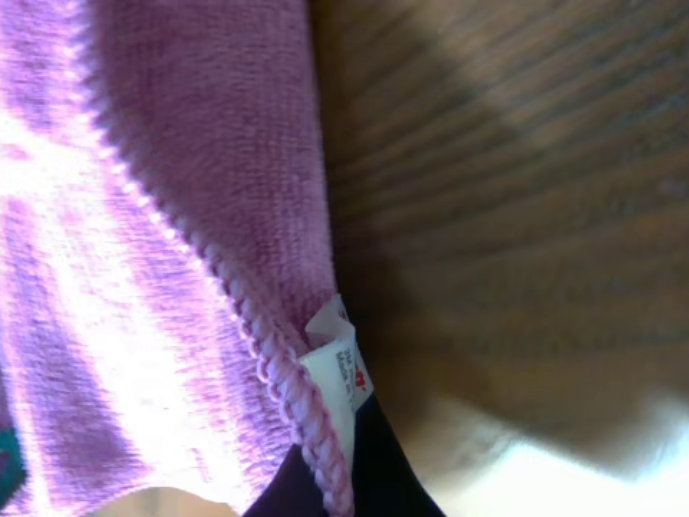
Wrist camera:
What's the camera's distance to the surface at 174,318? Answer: 127 mm
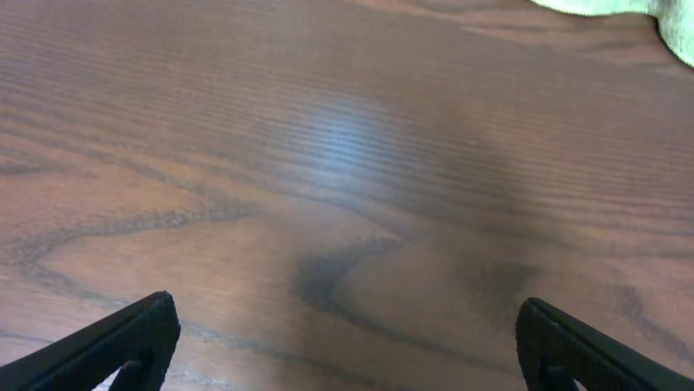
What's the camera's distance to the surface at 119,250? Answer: 171 mm
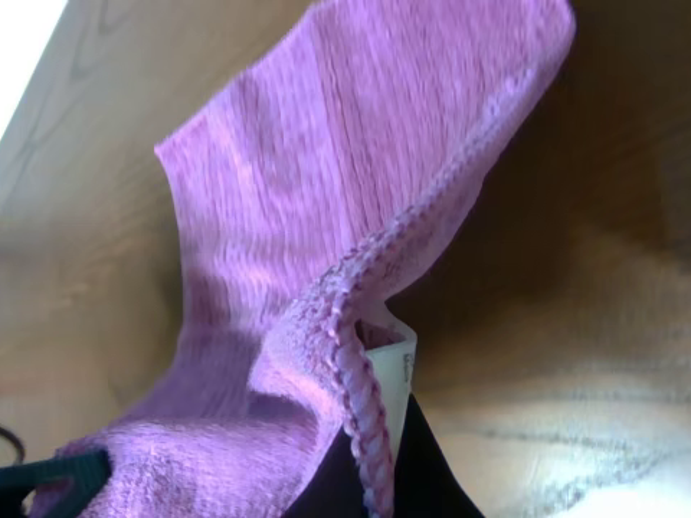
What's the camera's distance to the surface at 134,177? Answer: 417 mm
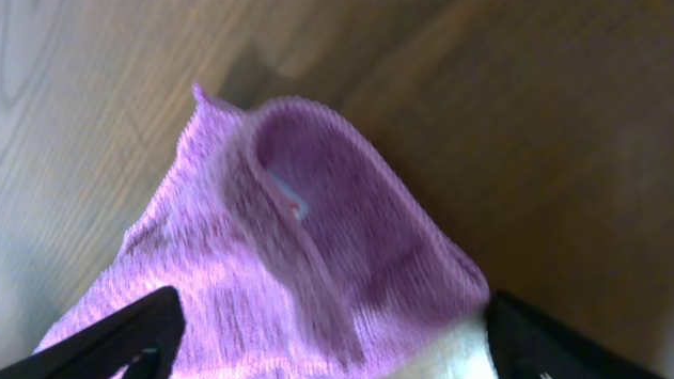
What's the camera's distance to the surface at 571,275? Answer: 86 mm
